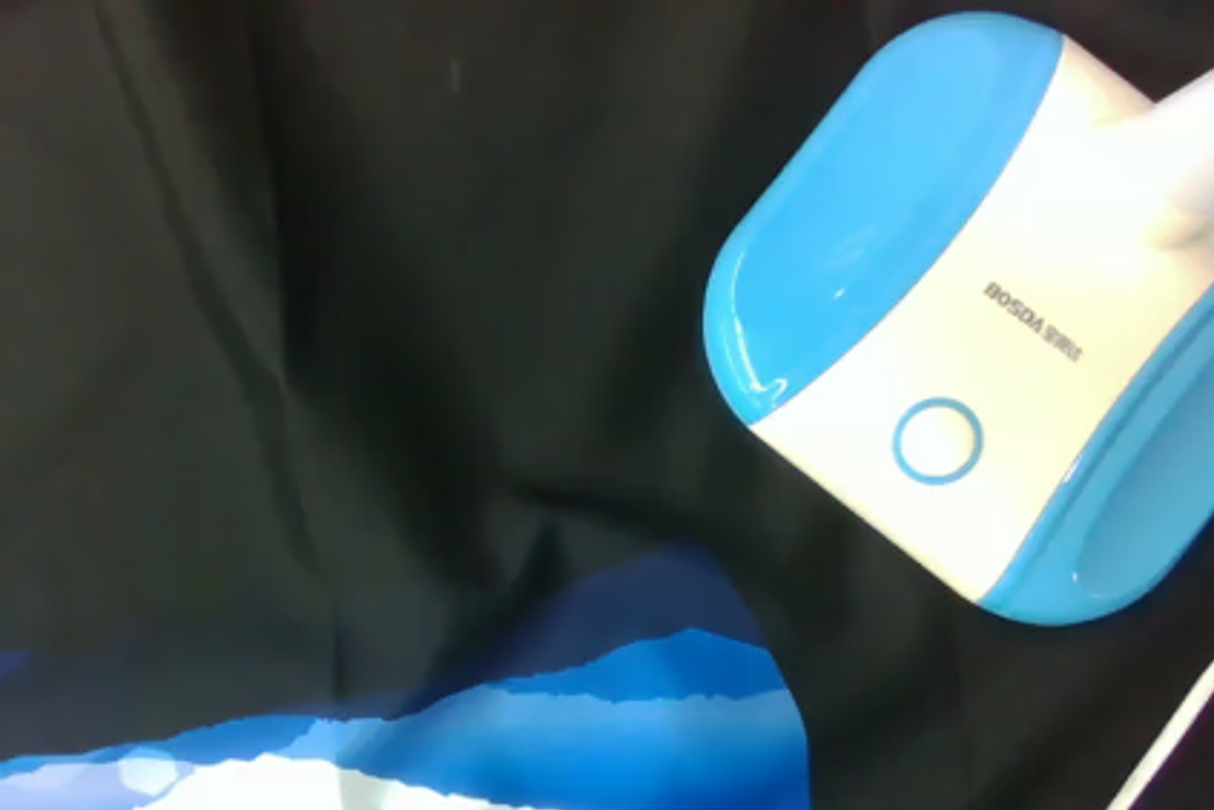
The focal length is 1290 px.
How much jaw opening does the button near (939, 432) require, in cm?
Approx. 2.5 centimeters

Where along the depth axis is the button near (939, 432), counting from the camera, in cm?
Approx. 39.4 centimeters

